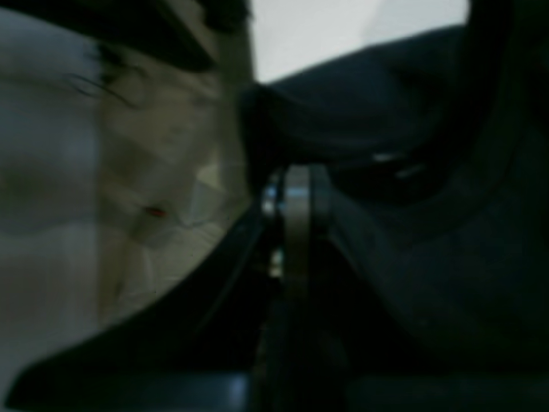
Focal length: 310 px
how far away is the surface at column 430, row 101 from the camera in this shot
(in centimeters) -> 17.8 centimeters
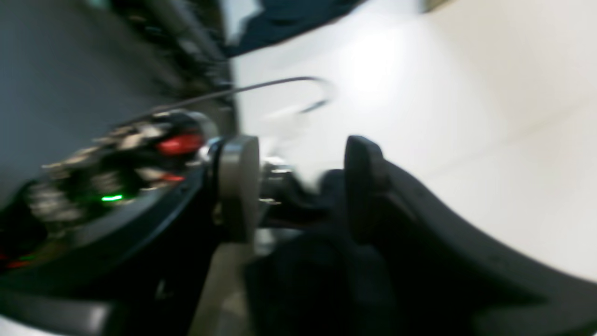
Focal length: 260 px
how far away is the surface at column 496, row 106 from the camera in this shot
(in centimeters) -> 29.1 centimeters
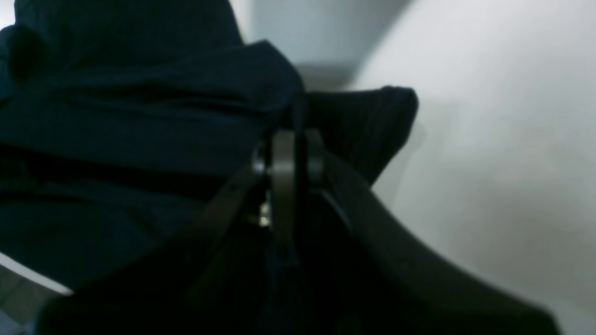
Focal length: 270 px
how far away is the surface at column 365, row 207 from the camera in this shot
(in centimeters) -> 7.4 centimeters
